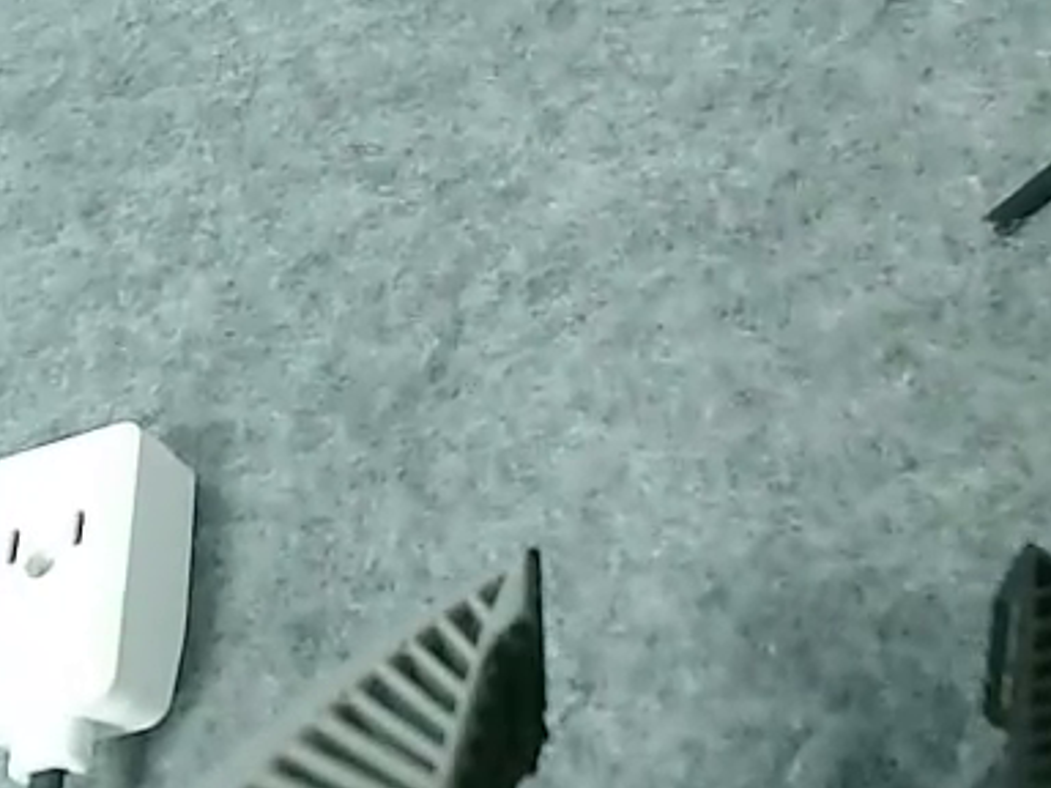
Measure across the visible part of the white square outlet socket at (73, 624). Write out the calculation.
Real size ≈ 5.1 cm
Edge pixels: (51, 782), (101, 427)
Size in the image = √((101 − 51)² + (782 − 427)²) = 359 px
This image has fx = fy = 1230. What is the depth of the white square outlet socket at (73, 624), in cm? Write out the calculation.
Depth = focal length × real size / size in the image = 1230 × 5.1 / 359 = 17.5 cm
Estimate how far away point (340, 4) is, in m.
0.24
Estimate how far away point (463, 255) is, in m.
0.21
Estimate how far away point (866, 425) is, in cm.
17.8
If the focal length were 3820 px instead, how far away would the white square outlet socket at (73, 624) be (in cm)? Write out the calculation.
Depth = focal length × real size / size in the image = 3820 × 5.1 / 359 = 54.3 cm
